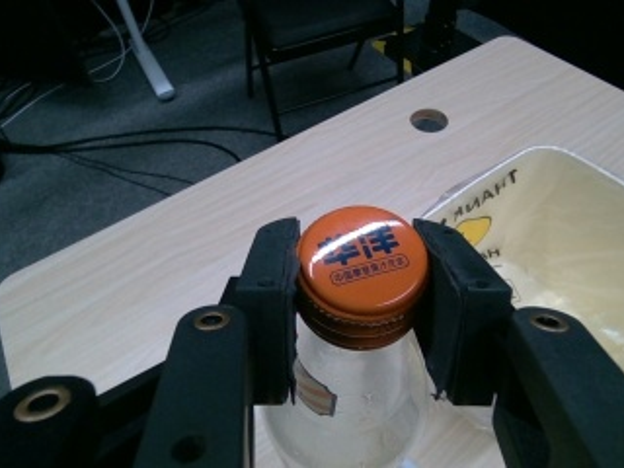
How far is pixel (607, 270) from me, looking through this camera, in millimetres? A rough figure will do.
332
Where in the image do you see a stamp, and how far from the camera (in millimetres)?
not visible
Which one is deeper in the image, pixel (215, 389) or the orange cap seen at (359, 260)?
orange cap seen at (359, 260)
